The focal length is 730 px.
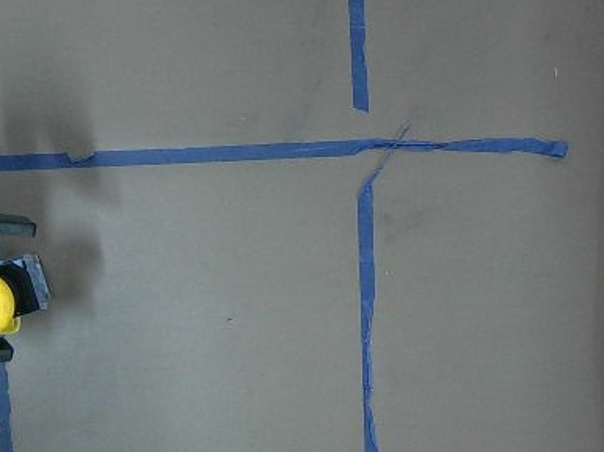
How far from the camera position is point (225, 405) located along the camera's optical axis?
0.488 metres

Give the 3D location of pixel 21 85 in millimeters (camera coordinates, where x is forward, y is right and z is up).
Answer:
(467, -177, 89)

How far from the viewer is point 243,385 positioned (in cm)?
48.7

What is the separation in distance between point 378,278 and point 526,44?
18.0 centimetres

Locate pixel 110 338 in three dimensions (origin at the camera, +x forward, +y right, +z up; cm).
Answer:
(48.2, -12.6, -7.4)

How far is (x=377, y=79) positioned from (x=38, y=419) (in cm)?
31.6

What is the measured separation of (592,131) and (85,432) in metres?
0.391

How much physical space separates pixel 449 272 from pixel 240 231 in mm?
141

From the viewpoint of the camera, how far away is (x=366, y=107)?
1.549 ft

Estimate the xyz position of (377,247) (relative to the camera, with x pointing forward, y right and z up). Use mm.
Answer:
(480, 50, -14)

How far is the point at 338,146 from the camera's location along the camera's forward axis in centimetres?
47.4

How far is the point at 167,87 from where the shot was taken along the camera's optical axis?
46.8 centimetres

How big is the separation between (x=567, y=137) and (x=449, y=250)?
0.352 ft

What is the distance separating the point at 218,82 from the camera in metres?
0.469

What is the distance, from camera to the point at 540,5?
468 millimetres

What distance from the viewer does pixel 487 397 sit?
1.609 feet

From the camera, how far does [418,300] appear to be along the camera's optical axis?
484 mm

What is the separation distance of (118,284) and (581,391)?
1.049 ft
